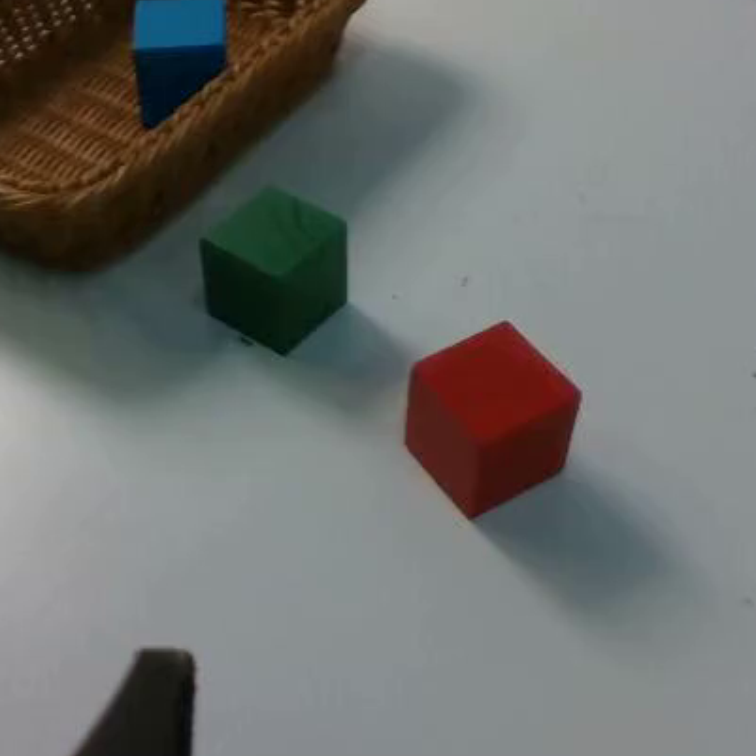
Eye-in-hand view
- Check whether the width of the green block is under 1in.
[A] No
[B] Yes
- [A] No
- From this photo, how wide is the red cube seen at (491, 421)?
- 3in
